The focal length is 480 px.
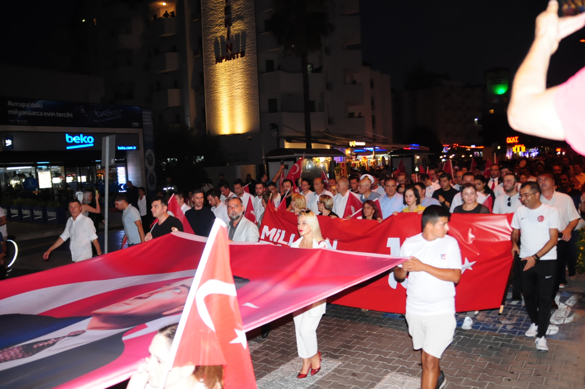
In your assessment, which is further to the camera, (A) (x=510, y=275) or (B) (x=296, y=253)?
(A) (x=510, y=275)

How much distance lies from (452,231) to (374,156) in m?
32.3

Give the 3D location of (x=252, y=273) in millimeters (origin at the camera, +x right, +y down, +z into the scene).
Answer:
(-389, 781, 4707)

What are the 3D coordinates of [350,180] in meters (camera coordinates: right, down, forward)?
(1.51, -0.35, 12.37)

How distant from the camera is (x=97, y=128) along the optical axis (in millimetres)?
27359

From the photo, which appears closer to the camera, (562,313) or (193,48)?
(562,313)

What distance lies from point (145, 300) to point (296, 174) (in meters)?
11.6

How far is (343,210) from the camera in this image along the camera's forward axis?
417 inches

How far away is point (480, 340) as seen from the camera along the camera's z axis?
646 centimetres

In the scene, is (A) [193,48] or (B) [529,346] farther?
(A) [193,48]

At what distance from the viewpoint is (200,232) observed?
355 inches

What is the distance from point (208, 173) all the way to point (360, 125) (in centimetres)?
1586

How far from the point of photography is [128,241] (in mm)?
9359

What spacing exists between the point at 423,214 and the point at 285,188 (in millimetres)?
8558

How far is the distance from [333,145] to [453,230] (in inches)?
1227

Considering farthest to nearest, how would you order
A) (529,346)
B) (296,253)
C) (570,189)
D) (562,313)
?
1. (570,189)
2. (562,313)
3. (529,346)
4. (296,253)

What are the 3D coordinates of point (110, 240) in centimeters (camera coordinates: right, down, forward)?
(-687, 175, 1806)

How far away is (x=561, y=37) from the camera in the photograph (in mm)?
1437

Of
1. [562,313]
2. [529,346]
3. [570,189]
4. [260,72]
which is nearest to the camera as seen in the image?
[529,346]

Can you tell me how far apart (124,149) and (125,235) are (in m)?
21.0

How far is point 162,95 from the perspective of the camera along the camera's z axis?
46750mm

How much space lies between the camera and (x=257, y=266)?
491 centimetres

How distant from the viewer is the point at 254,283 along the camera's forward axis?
4348 mm
